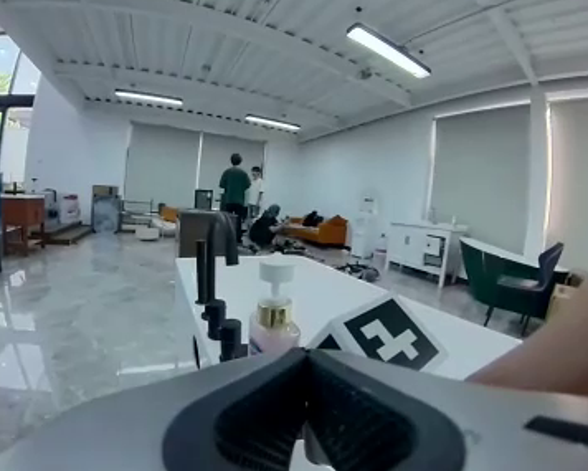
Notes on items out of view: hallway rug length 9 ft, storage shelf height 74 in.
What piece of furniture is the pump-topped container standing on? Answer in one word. Table
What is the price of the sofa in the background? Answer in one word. Unknown
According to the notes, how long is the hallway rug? The hallway rug is 9 ft long.
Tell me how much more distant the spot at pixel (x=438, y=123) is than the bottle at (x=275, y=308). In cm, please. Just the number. 329
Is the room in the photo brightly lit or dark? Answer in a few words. It is brightly lit.
